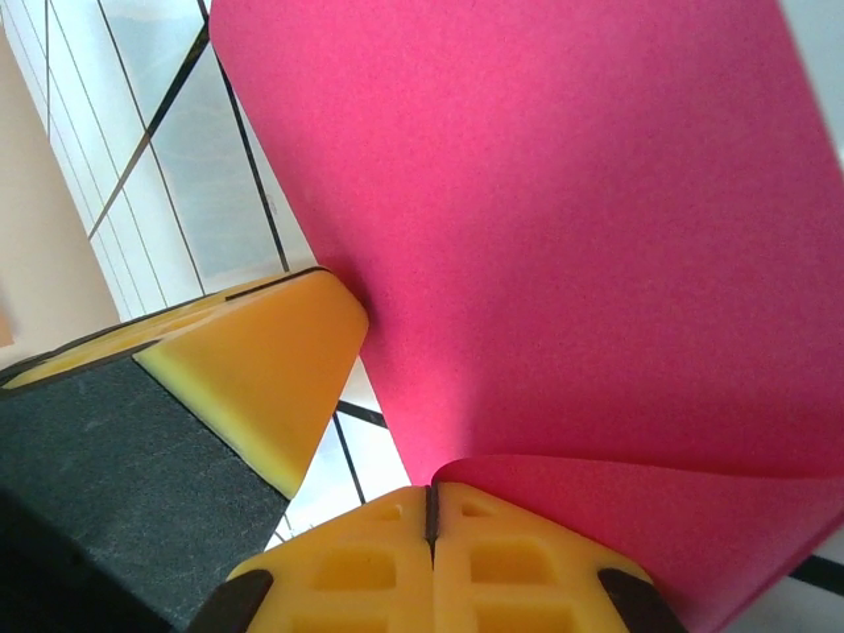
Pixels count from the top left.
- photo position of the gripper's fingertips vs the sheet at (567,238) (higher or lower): lower
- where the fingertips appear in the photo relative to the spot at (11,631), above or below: above
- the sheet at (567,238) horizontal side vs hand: right
